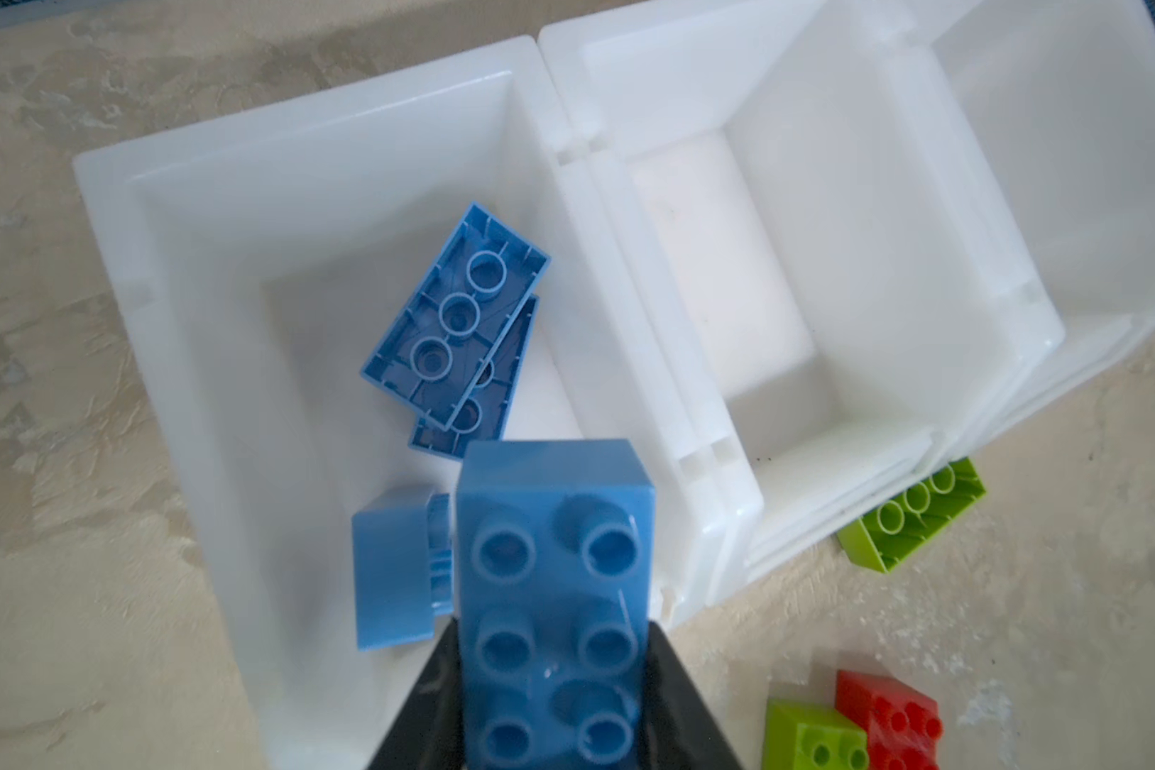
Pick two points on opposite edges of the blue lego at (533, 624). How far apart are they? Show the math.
Physical size ≈ 2.9 cm
Edges: (458, 624), (647, 624)
Size in pixels = 647 - 458 = 189 px
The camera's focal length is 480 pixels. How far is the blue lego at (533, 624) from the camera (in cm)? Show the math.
Distance from the camera = focal length · physical size / size in pixels = 480 · 2.9 / 189 = 7.4 cm
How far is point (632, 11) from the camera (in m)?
0.142
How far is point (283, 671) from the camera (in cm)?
10.7
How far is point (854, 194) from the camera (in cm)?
18.3
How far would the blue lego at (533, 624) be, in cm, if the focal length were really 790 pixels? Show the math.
Distance from the camera = focal length · physical size / size in pixels = 790 · 2.9 / 189 = 12.1 cm
